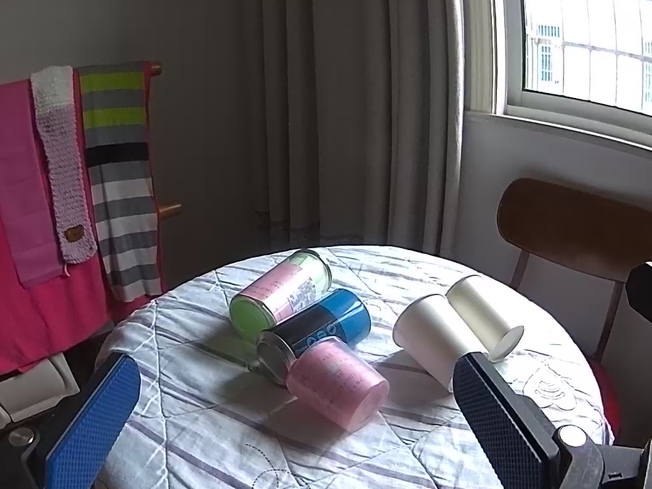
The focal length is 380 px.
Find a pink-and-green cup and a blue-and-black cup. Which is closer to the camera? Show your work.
Pink-and-green cup: at (281, 294), depth ≈ 40.9 cm
Blue-and-black cup: at (315, 331), depth ≈ 34.8 cm
Comparison: 34.8 < 40.9
Closer to the camera: blue-and-black cup
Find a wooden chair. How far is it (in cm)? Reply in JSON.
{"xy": [580, 223], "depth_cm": 68.1}
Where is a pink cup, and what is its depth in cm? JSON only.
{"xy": [338, 383], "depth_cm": 29.0}
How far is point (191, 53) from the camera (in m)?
1.312
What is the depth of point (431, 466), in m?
0.251
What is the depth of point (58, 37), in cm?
96.6
